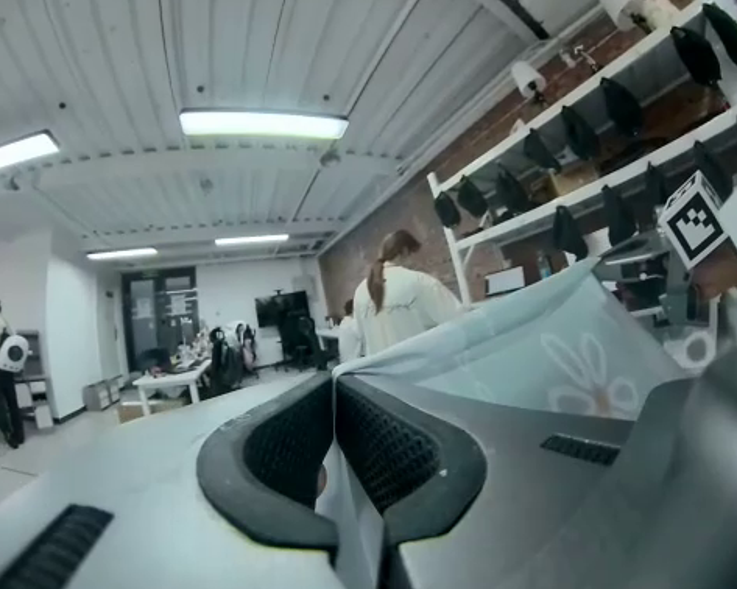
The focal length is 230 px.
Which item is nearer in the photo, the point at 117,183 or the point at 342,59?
the point at 342,59

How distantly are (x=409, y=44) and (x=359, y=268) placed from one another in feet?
10.64

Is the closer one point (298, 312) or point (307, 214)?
point (307, 214)

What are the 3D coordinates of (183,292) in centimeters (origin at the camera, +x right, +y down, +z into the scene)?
(-349.7, 6.3, 366.9)

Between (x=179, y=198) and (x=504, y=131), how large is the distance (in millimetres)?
3624

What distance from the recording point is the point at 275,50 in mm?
956

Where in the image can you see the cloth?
[524,351]

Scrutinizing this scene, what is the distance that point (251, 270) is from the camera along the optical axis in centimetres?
425.7

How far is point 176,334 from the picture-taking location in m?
2.60

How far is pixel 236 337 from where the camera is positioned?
322.7 centimetres

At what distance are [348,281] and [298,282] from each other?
3.483 feet

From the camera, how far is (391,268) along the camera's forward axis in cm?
117.1

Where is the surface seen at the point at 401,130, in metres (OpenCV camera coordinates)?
(0.408, -1.739, 2.172)

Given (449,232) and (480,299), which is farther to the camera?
(480,299)

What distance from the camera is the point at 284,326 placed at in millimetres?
4569

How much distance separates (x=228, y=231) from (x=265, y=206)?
0.87 meters

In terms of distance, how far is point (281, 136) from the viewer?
1.83m

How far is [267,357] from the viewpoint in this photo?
4.68 meters
